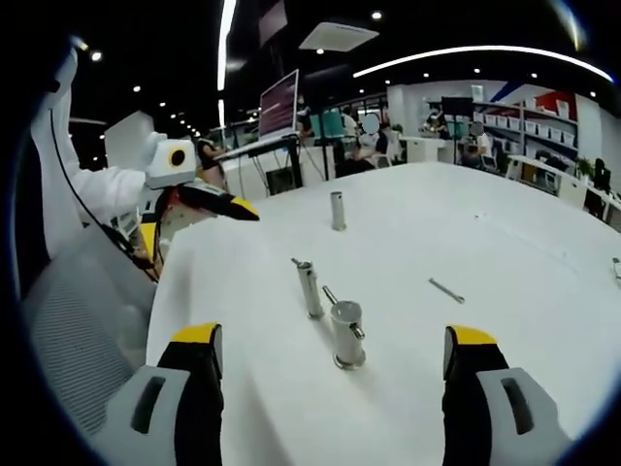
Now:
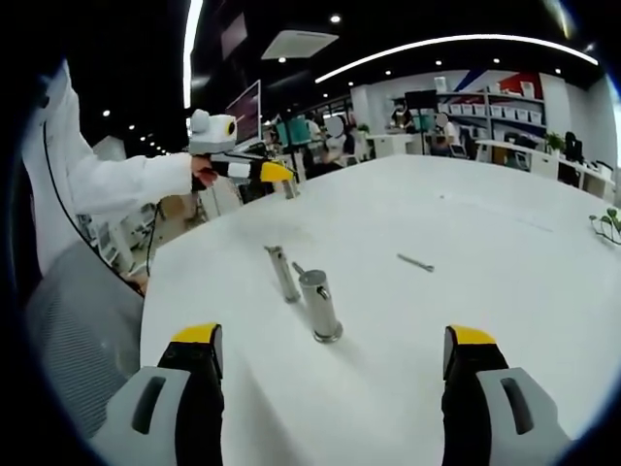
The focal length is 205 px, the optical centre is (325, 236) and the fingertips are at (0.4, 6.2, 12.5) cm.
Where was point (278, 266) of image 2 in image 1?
[306, 281]
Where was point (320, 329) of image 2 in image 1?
[342, 355]
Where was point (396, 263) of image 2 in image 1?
[426, 290]
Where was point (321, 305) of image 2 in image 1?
[350, 337]
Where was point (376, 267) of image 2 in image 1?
[406, 291]
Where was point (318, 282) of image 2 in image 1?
[352, 318]
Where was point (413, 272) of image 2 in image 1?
[443, 301]
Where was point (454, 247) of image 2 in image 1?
[485, 277]
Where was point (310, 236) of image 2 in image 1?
[338, 249]
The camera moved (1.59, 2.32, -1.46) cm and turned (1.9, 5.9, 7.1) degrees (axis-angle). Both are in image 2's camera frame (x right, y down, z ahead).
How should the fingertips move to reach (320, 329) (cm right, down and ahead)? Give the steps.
Match in image 1: (342, 355)
Lens distortion: too large to triangulate
Depth ~ 15.4 cm
Right of the camera ~ -0.4 cm
Down from the camera ~ 7.5 cm
Offset = (right, down, depth) - fingertips = (-0.4, 7.5, 15.4) - (0.4, 6.2, 12.5) = (-0.8, 1.3, 2.9) cm
Would the fingertips close on that exact spot? no
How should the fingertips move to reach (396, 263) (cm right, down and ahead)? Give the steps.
Match in image 1: (426, 290)
Lens distortion: too large to triangulate
Depth ~ 23.4 cm
Right of the camera ~ 8.5 cm
Down from the camera ~ 3.2 cm
Offset = (right, down, depth) - fingertips = (8.5, 3.2, 23.4) - (0.4, 6.2, 12.5) = (8.1, -3.0, 10.9) cm
Would the fingertips close on that exact spot? no
